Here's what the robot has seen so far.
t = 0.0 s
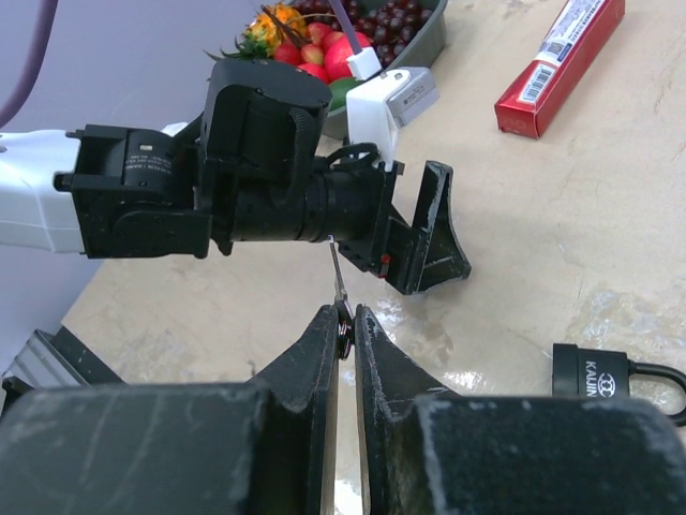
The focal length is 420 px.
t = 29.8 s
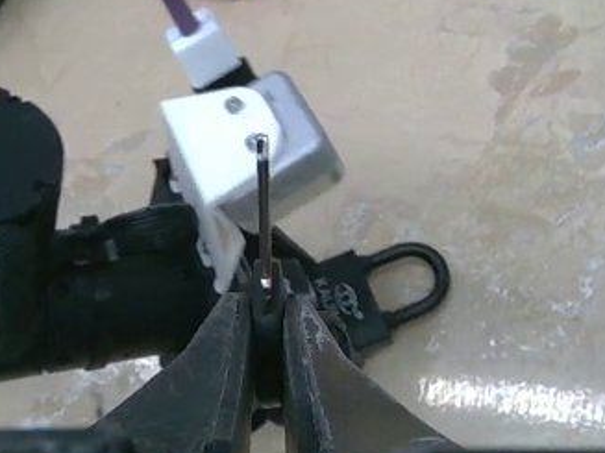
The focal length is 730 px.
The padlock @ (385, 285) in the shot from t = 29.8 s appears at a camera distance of 0.398 m.
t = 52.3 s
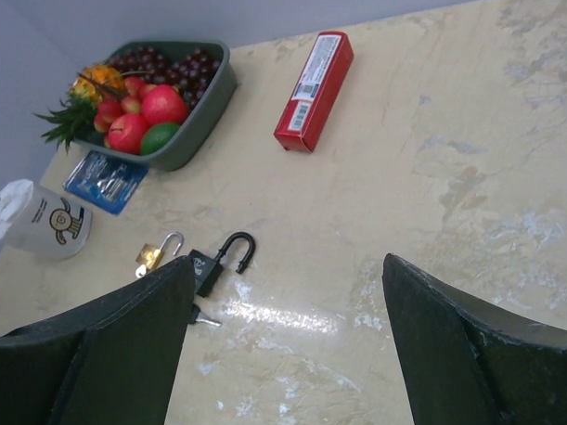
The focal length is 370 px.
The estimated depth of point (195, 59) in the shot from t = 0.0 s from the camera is 0.789 m.
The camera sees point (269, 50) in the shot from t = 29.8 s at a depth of 0.479 m.
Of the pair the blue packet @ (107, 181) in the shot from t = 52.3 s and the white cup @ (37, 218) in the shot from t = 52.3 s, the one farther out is the blue packet.
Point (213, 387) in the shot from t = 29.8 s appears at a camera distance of 0.095 m.
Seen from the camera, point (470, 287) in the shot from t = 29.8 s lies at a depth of 0.384 m.
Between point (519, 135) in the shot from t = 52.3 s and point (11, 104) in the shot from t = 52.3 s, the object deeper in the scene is point (11, 104) in the shot from t = 52.3 s.
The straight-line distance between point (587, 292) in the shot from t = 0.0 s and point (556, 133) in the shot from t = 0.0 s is 0.182 m.
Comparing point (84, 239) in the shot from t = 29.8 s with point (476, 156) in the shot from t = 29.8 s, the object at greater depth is point (476, 156) in the shot from t = 29.8 s.
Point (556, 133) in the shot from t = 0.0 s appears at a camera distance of 0.432 m.
